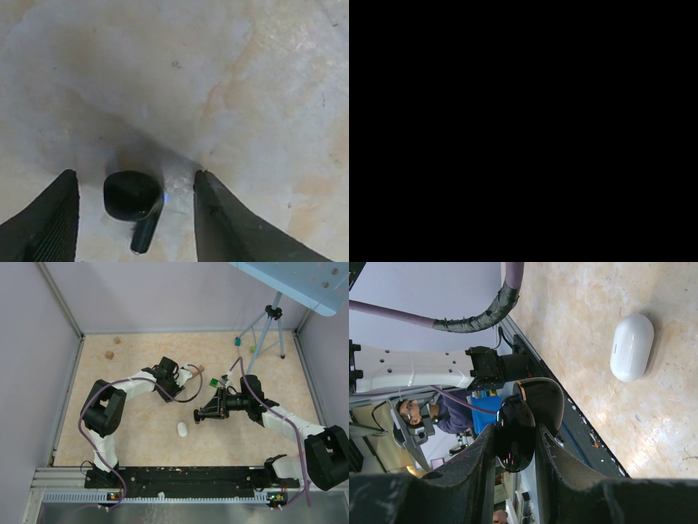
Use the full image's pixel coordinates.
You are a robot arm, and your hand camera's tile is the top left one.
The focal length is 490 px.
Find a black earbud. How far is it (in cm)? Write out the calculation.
Position in the image: (133, 200)
Edge pixels: (105, 201), (158, 218)
Size in the image = sqrt((158 - 105)**2 + (218 - 201)**2) = 56 px
Real size ~ 1.8 cm
Depth = focal length * real size / size in the image = 490 * 1.8 / 56 = 15.8 cm
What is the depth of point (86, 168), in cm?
15.3
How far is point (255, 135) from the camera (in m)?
0.144
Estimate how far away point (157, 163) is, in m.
0.150
